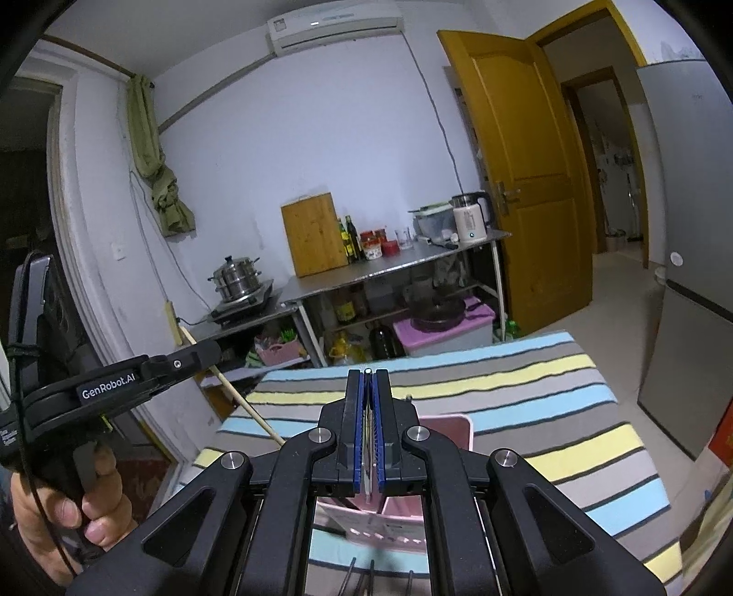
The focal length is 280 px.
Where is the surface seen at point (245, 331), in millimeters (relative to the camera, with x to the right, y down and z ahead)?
(-642, 129, 1424)

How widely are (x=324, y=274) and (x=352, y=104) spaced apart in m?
1.064

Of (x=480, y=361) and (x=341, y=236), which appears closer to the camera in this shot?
(x=480, y=361)

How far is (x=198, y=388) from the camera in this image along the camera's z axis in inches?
53.04

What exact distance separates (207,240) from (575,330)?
95.14 inches

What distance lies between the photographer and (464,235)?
1.287m

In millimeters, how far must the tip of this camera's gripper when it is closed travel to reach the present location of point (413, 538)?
207

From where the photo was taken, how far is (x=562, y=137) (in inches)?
47.15

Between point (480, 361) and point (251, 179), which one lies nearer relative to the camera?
point (480, 361)

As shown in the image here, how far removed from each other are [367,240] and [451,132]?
2.956ft

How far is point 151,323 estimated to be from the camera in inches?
43.52

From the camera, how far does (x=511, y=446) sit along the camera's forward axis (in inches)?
12.09

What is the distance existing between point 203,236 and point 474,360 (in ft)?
5.503

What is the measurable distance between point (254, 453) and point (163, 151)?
6.288ft

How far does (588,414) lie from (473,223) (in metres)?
1.119

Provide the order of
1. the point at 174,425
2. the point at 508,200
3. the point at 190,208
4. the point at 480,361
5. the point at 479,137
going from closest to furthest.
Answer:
the point at 480,361, the point at 174,425, the point at 479,137, the point at 508,200, the point at 190,208

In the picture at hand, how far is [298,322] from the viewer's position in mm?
1292

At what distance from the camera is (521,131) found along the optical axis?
1.181 meters

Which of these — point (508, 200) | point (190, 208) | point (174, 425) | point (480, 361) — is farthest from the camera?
point (190, 208)

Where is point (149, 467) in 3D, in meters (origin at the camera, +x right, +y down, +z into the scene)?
(-1.362, 1.010, 1.174)

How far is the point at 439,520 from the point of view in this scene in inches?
1.84

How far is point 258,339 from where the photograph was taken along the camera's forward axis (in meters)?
1.374

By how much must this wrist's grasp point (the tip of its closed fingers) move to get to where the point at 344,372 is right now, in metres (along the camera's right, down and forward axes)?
(-0.047, 0.112, 0.506)

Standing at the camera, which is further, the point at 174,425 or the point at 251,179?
the point at 251,179

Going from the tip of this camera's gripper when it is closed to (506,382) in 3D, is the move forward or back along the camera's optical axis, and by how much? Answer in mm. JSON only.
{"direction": "forward", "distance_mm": 301}

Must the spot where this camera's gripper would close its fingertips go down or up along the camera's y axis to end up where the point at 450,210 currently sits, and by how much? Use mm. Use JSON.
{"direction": "up", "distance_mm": 553}

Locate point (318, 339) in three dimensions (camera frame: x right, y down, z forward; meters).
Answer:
(-0.234, 0.160, 1.407)
